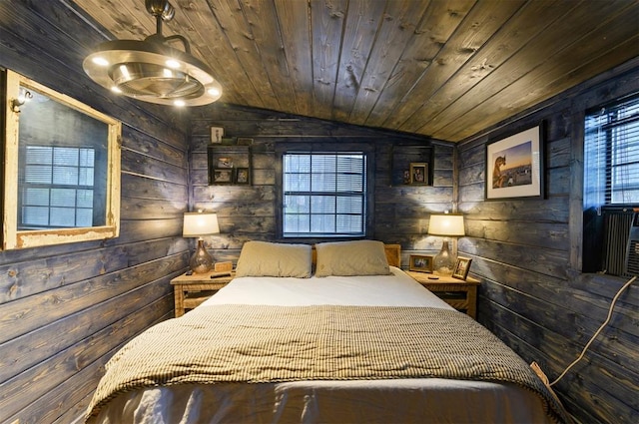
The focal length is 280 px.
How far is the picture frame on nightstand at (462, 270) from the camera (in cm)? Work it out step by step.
Edges: (465, 257), (459, 279)
Physical span ≈ 23.1 cm
Apparent span = √((465 − 459)² + (279 − 257)²) = 23 px
Depth = focal length × physical span / apparent span = 280 × 23.1 / 23 = 281.2 cm
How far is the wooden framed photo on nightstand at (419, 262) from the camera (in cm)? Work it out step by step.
Edges: (409, 263), (432, 263)
Physical span ≈ 25.1 cm
Apparent span = 432 − 409 = 23 px
Depth = focal length × physical span / apparent span = 280 × 25.1 / 23 = 305.6 cm
